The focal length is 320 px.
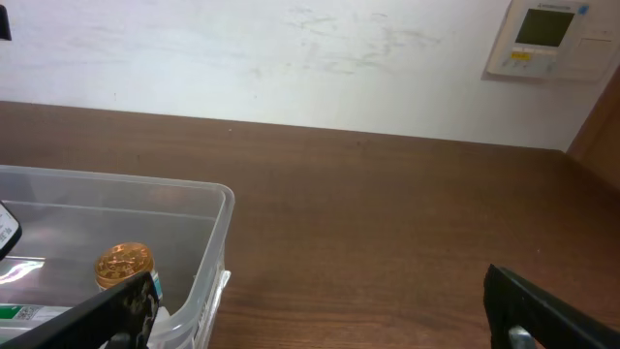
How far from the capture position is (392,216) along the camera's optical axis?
411 millimetres

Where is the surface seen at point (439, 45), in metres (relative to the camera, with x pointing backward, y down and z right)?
(-0.546, -0.224, 0.231)

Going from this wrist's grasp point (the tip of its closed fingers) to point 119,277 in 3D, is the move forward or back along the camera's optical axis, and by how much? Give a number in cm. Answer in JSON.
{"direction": "forward", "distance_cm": 13.0}

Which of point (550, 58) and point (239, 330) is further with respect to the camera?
point (550, 58)

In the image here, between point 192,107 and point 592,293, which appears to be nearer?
point 592,293

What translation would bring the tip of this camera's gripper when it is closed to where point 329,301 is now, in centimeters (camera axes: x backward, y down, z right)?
(-19.9, 8.5, 2.1)

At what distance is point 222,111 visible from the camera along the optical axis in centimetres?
60.9

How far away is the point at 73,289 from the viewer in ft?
0.900

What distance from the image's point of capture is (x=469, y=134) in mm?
634

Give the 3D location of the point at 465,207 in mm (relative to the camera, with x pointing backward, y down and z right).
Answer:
(-446, 49, 226)

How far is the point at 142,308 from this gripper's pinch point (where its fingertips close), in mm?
45

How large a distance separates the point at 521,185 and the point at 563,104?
0.225m

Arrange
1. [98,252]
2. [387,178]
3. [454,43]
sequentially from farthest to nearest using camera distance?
[454,43] → [387,178] → [98,252]

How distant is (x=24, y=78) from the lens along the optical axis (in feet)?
1.875

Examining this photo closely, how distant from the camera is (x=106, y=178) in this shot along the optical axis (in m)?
0.255

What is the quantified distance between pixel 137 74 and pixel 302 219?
0.427 metres

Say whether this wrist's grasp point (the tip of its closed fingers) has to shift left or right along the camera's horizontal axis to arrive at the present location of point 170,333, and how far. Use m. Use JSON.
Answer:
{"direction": "left", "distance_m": 0.068}

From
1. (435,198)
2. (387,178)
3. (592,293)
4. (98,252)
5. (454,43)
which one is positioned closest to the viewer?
(98,252)

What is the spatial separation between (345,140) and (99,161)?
401mm

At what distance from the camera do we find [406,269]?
336 mm

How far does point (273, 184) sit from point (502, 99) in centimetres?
47.3

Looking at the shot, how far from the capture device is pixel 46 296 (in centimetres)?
26.6

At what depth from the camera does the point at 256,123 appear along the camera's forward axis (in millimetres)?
618

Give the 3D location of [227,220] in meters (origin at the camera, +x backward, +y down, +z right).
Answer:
(-0.227, 0.034, -0.058)

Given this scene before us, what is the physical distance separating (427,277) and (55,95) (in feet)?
2.313

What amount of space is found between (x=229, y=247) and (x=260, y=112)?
33.8cm

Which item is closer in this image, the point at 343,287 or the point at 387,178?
the point at 343,287
